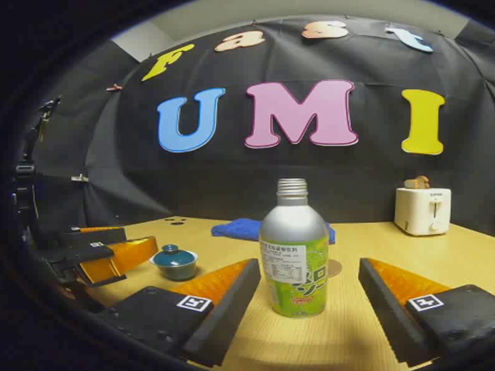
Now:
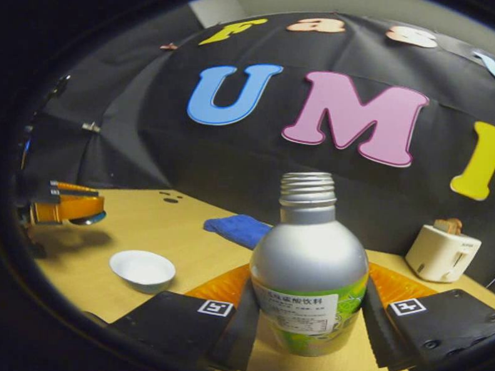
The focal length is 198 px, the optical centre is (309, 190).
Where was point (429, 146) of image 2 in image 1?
[368, 121]
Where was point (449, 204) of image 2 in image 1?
[409, 165]
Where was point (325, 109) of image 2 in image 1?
[271, 115]
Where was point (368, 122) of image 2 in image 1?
[309, 116]
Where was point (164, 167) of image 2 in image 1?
[159, 198]
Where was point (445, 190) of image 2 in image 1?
[400, 154]
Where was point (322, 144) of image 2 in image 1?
[280, 143]
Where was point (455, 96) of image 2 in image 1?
[377, 73]
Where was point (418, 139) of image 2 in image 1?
[356, 118]
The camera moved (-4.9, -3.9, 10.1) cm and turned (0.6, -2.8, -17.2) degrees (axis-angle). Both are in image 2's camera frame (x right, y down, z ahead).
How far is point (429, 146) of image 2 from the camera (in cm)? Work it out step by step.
Match in image 1: (368, 121)
Lens distortion: too large to triangulate
Depth ≈ 48.3 cm
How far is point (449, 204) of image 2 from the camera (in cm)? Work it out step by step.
Match in image 1: (409, 165)
Lens distortion: too large to triangulate
Depth ≈ 51.0 cm
